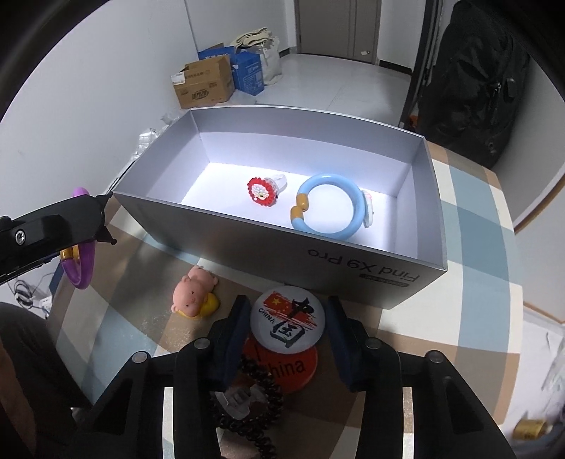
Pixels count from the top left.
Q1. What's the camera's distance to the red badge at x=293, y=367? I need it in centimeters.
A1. 10.3 centimeters

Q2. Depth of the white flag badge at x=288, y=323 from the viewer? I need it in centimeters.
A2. 10.8 centimeters

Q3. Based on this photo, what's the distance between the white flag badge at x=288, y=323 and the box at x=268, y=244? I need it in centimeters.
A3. 4.5 centimeters

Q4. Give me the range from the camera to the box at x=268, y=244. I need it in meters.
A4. 0.090 meters

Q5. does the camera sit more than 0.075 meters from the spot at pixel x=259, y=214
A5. yes

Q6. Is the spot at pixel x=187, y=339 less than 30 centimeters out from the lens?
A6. yes

